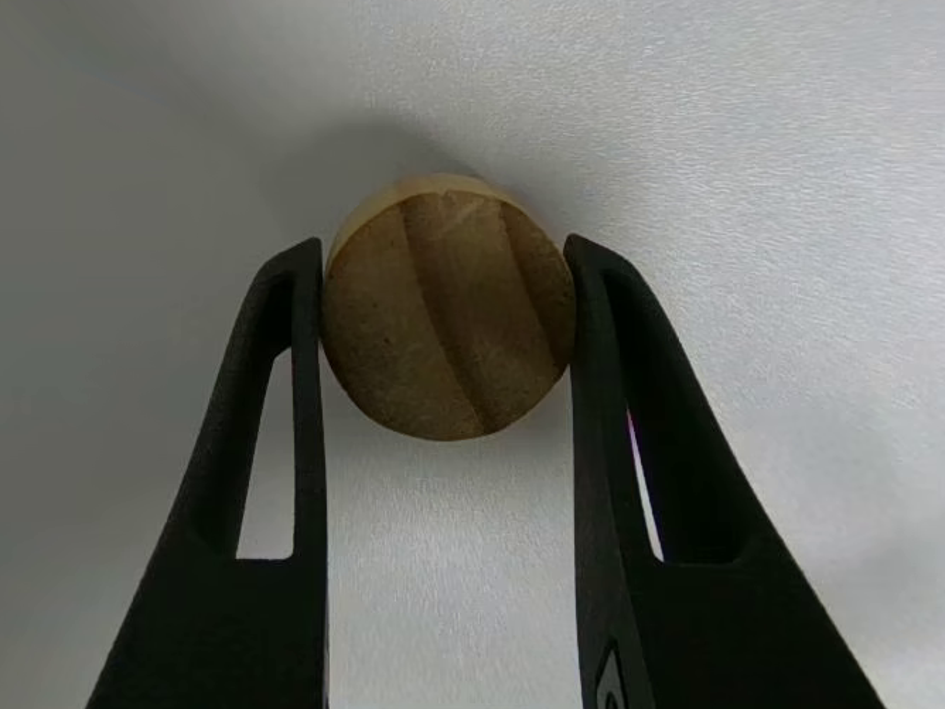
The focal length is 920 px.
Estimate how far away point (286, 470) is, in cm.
16.2
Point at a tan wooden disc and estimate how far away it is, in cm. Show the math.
Position in the image: (447, 312)
Opposite edges: (448, 176), (448, 440)
Apparent span = 440 - 176 = 264 px
Real span ≈ 3.4 cm
Distance from the camera = focal length * real span / apparent span = 920 * 3.4 / 264 = 11.8 cm
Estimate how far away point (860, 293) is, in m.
0.154
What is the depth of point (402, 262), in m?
0.114
